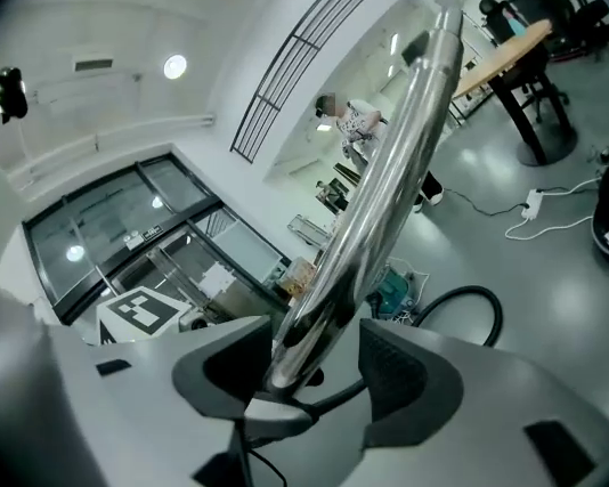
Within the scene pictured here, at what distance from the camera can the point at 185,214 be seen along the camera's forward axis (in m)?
2.88

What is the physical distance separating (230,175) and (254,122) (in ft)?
4.71

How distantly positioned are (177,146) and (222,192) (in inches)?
68.80

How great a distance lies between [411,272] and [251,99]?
183.21 inches

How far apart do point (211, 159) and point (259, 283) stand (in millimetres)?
3173

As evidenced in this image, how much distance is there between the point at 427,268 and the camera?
1.12 m

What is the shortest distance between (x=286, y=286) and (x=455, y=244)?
106.70 inches

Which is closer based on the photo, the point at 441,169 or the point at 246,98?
the point at 441,169

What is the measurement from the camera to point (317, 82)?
2542 millimetres

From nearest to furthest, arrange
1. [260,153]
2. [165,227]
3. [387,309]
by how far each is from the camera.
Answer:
1. [387,309]
2. [165,227]
3. [260,153]

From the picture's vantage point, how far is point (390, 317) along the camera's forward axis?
1048 mm

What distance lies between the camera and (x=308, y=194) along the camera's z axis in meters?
5.24

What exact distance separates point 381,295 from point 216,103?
5.69 meters

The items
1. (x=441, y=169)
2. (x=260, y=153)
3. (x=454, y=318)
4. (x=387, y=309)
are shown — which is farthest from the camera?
(x=260, y=153)

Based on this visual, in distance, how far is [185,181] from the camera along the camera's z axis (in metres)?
3.45

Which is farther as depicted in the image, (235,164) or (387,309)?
(235,164)

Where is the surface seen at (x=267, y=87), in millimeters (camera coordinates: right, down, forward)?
(-868, -3485, 2995)

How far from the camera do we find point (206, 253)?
2.86 meters

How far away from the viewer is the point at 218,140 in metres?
4.12

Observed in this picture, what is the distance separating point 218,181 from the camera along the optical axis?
344.7cm

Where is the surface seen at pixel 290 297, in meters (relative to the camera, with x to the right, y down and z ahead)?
(-0.287, 1.064, 3.344)

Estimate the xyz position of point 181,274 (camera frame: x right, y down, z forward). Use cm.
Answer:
(-195.0, 50.1, 242.2)

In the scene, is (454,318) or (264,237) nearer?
(454,318)
